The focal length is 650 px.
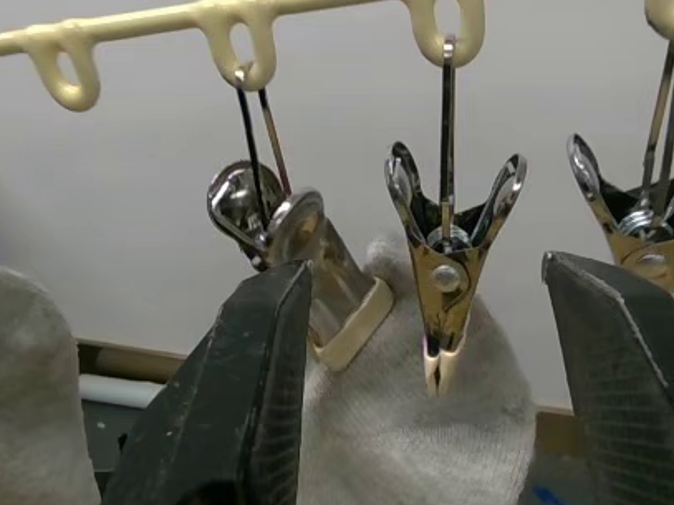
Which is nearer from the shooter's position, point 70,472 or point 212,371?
point 212,371

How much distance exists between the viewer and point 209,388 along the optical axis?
0.071 metres

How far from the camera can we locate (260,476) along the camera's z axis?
6.7 cm

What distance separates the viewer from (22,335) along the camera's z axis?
8.11 inches

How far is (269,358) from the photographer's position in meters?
0.074

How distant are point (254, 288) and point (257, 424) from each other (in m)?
0.025

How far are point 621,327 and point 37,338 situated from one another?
0.613ft

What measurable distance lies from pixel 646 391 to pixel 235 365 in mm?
45

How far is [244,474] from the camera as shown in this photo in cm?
6.3

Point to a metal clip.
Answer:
(444, 240)

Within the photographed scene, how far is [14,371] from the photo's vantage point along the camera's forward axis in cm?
19.7

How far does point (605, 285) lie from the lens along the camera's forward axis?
8.4 centimetres

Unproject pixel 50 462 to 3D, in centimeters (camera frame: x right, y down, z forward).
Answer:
(-8.5, 6.2, 20.0)

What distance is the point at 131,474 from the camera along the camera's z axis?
65mm

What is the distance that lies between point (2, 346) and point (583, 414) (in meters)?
0.169

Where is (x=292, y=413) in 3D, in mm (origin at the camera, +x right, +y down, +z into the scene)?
(-5, 19, 81)
